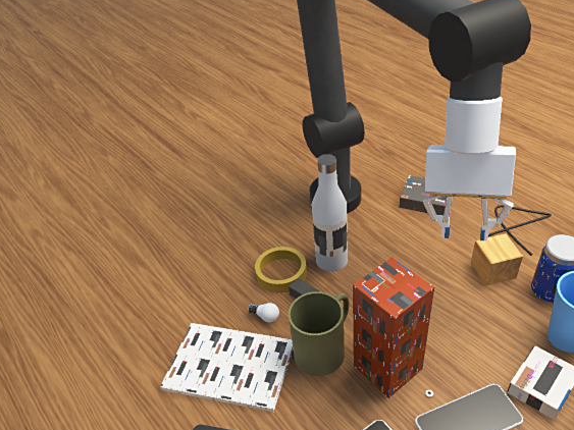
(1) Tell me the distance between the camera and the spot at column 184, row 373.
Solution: 86.0 cm.
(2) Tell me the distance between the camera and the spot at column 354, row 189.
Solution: 112.5 cm.
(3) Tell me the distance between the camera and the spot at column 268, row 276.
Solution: 101.2 cm.
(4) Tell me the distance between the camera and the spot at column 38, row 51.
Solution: 184.5 cm.
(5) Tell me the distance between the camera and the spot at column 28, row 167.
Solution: 135.0 cm.
